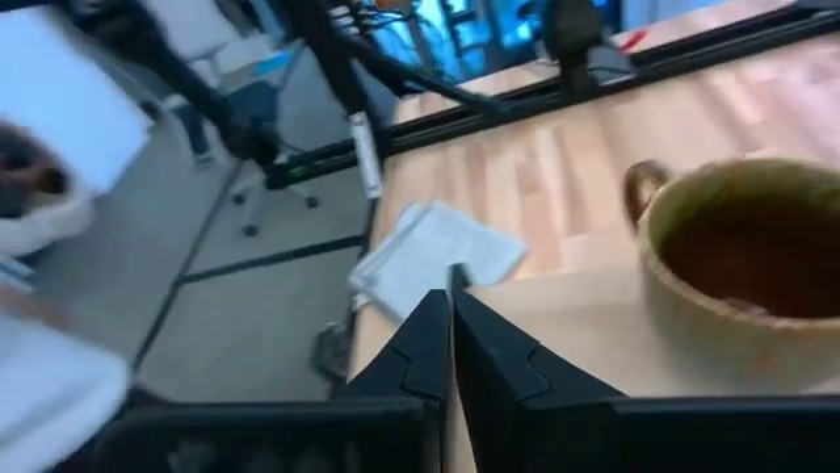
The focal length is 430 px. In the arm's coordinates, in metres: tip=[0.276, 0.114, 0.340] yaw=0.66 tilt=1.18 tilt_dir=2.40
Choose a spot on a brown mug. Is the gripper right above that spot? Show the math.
Brown mug: pixel (782, 347)
Spot straight below the gripper: below the picture
Error right in the picture ≈ 0.102 m
Error up in the picture ≈ 0.026 m
Picture right, in the arm's axes = (cos(yaw), sin(yaw)) = (cos(0.66), sin(0.66)) = (0.790, 0.613)
Picture up, in the arm's axes = (-sin(yaw), cos(yaw)) = (-0.613, 0.790)
Move = error right × picture right + error up × picture up = 0.102 × (0.790, 0.613) + 0.026 × (-0.613, 0.790) = (0.065, 0.083) m
Goal = tip + move = (0.276, 0.114) + (0.065, 0.083) = (0.341, 0.197) m
Length of the move = √(0.065² + 0.083²) = 0.105 m
Lined up (within 0.02 m)? 0.105 ≥ 0.02, so no
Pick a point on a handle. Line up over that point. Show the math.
Handle: pixel (649, 171)
Spot straight below the gripper: below the picture
Error right in the picture ≈ 0.095 m
Error up in the picture ≈ 0.150 m
Picture right, in the arm's axes = (cos(yaw), sin(yaw)) = (cos(0.66), sin(0.66)) = (0.790, 0.613)
Picture up, in the arm's axes = (-sin(yaw), cos(yaw)) = (-0.613, 0.790)
Move = error right × picture right + error up × picture up = 0.095 × (0.790, 0.613) + 0.150 × (-0.613, 0.790) = (-0.017, 0.177) m
Goal = tip + move = (0.276, 0.114) + (-0.017, 0.177) = (0.259, 0.291) m
Length of the move = √((-0.017)² + 0.177²) = 0.178 m
Lined up before moving (within 0.02 m)? 0.178 ≥ 0.02, so no
